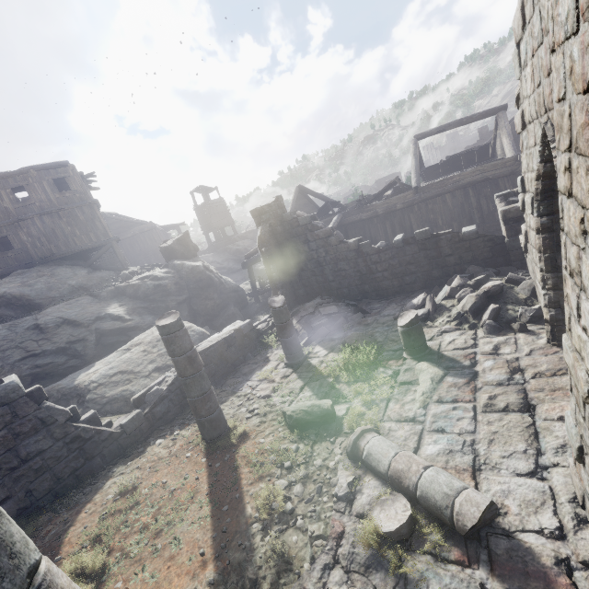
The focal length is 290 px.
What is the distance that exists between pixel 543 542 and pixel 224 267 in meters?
34.5

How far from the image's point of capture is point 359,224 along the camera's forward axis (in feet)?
60.8

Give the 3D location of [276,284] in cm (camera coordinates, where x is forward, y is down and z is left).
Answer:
(1373, -45, 84)

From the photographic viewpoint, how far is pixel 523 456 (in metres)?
4.24

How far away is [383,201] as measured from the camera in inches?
687

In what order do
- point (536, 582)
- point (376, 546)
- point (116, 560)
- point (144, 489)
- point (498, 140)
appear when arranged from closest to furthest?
1. point (536, 582)
2. point (376, 546)
3. point (116, 560)
4. point (144, 489)
5. point (498, 140)

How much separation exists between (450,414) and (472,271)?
22.9ft

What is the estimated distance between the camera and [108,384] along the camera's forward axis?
10.2 meters

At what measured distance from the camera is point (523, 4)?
427cm

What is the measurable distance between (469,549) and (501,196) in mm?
10840

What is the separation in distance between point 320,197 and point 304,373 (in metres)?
19.1

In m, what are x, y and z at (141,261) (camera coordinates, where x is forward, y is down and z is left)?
(36.84, -4.09, 19.17)

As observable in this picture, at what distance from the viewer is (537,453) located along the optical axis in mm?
4203

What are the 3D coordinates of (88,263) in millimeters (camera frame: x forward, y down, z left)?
(21016, -2200, 14678)

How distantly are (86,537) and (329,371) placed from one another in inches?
229

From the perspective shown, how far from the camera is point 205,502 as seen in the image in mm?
5219

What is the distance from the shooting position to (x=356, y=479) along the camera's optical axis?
16.0 ft

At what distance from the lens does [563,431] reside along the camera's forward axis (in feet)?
14.3

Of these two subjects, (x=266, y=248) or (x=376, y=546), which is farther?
(x=266, y=248)

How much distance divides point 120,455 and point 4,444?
236cm

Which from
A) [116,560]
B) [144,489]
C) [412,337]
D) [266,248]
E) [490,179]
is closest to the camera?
[116,560]

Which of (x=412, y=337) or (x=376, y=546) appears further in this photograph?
(x=412, y=337)

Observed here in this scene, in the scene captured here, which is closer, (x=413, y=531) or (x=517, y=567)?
(x=517, y=567)
